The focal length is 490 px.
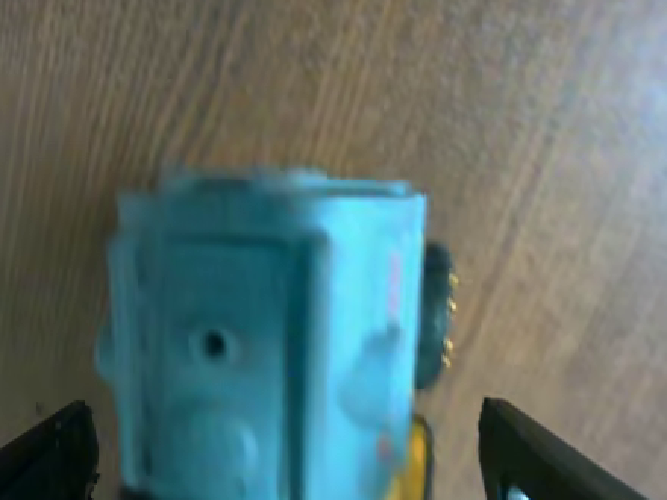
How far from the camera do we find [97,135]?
139 millimetres

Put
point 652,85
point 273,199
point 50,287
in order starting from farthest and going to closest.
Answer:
point 50,287 > point 652,85 > point 273,199

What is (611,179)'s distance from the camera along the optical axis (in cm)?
11.9

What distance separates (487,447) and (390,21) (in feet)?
0.318

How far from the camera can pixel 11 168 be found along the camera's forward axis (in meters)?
0.146

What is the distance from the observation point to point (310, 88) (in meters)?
0.127

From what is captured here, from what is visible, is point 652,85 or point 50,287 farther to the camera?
point 50,287

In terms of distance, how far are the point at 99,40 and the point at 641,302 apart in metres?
0.157

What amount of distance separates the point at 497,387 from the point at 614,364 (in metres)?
0.027

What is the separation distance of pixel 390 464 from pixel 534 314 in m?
0.063

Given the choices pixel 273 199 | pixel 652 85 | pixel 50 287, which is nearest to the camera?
pixel 273 199

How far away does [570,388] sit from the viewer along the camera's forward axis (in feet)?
0.418

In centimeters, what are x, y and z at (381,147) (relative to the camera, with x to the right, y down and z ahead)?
(1.1, -2.6, 12.6)

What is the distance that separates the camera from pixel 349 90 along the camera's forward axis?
125 millimetres

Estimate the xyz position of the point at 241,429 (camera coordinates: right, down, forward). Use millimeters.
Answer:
(-13, 26, 70)

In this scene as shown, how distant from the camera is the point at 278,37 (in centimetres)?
12.6

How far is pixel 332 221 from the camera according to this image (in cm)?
6.3

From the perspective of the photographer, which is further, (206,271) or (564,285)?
(564,285)

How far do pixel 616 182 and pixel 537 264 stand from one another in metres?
0.025

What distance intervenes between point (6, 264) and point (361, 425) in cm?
13.9

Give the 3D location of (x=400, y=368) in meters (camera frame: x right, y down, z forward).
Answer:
(0.010, 0.019, 0.080)

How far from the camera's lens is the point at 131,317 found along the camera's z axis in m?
0.072

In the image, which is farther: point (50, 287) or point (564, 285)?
point (50, 287)
